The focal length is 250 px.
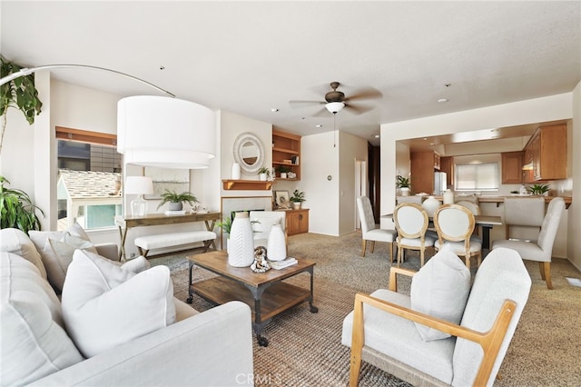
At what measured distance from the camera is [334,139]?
250 inches

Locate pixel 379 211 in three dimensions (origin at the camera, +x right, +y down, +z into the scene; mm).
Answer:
(2888, 578, 8297)

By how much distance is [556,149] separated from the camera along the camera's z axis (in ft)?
13.5

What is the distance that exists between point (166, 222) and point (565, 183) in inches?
249

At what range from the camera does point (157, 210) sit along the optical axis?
445cm

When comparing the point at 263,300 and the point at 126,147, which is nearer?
the point at 126,147

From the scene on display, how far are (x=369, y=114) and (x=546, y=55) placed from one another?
247 centimetres

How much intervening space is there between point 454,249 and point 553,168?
2600 millimetres

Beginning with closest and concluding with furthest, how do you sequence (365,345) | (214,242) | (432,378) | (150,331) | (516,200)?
(150,331) < (432,378) < (365,345) < (516,200) < (214,242)

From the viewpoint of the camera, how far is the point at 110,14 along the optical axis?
217 centimetres

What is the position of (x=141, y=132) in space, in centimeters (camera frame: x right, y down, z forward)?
(-81, -33, 138)

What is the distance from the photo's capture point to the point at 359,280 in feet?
10.4

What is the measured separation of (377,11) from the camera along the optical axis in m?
2.13

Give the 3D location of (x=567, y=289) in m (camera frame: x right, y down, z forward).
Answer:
(3.10, 1.07, 2.84)

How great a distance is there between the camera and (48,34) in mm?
2447

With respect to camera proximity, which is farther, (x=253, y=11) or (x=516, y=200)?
(x=516, y=200)

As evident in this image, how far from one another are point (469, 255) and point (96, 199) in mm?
5303

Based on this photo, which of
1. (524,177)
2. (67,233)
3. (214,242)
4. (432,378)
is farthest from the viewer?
(524,177)

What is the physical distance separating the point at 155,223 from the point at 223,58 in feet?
8.27

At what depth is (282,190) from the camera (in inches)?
272

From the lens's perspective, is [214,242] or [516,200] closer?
[516,200]

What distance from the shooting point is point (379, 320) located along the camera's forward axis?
1400mm

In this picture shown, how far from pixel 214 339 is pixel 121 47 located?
305cm
